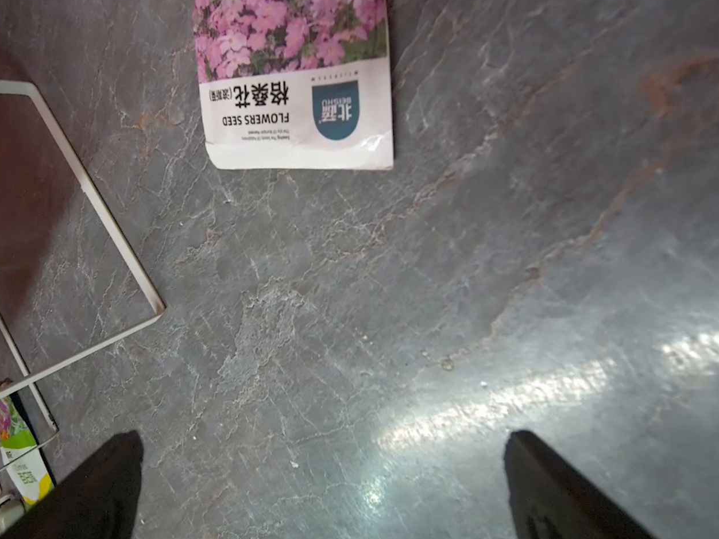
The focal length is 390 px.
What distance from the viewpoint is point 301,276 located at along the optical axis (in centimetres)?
20.8

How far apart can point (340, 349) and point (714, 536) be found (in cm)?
15.2

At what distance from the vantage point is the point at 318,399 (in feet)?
0.744

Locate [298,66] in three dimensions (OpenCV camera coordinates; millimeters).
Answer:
(-28, -87, 169)

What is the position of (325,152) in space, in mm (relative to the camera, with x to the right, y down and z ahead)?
(-17, -52, 178)

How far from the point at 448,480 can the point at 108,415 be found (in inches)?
12.45

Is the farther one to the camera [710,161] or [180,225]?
[180,225]

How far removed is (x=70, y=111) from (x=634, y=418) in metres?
0.368

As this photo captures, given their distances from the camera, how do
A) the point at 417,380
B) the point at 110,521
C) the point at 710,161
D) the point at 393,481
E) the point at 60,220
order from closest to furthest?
the point at 110,521 < the point at 710,161 < the point at 417,380 < the point at 393,481 < the point at 60,220

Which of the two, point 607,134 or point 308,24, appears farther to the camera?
point 308,24

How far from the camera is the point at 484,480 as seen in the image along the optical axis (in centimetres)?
19.5

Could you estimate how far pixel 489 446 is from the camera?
0.619 feet

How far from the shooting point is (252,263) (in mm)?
221

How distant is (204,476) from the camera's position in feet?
0.989

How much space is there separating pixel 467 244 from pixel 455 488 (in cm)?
11.4

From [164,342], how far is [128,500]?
0.689ft

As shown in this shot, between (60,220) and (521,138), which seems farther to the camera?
(60,220)

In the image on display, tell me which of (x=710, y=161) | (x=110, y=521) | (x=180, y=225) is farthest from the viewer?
(x=180, y=225)

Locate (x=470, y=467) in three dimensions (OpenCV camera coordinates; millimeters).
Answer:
(50, 85, 196)

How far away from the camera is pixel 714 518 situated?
0.159m

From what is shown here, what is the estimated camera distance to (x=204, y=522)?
1.046 feet

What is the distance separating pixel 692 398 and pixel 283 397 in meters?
0.186

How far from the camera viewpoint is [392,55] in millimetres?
156
